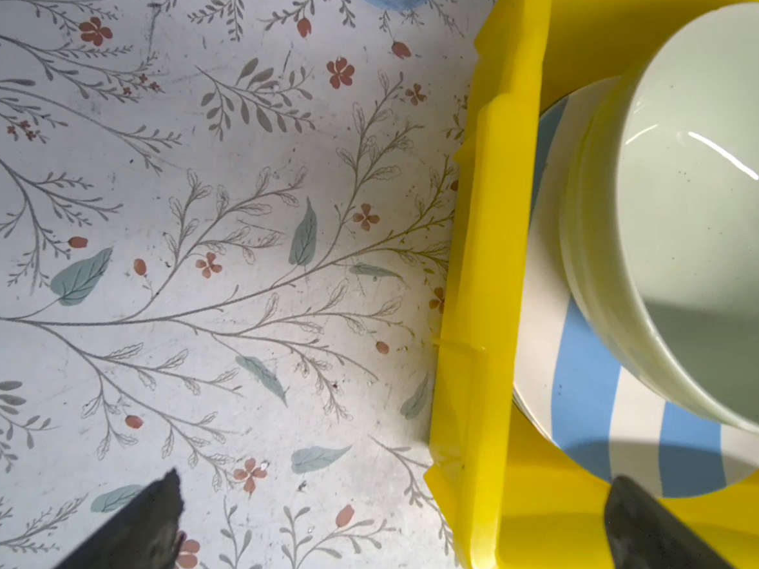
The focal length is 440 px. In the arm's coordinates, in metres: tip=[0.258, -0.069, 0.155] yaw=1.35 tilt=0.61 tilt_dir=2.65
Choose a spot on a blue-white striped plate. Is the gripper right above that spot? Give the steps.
Blue-white striped plate: pixel (600, 414)
Going straight down, the gripper lands at: (333, 390)
Offset right in the picture: about 0.127 m
Offset up in the picture: about -0.007 m
Picture right, in the arm's axes = (cos(yaw), sin(yaw)) = (cos(1.35), sin(1.35)) = (0.219, 0.976)
Picture up, in the arm's axes = (-sin(yaw), cos(yaw)) = (-0.976, 0.219)
Move = offset right * picture right + offset up * picture up = 0.127 * (0.219, 0.976) + (-0.007) * (-0.976, 0.219) = (0.035, 0.122) m
Goal = tip + move = (0.258, -0.069) + (0.035, 0.122) = (0.293, 0.053) m
Distance to move = sqrt(0.035^2 + 0.122^2) = 0.127 m
Lined up (within 0.02 m)? 0.127 >= 0.02, so no
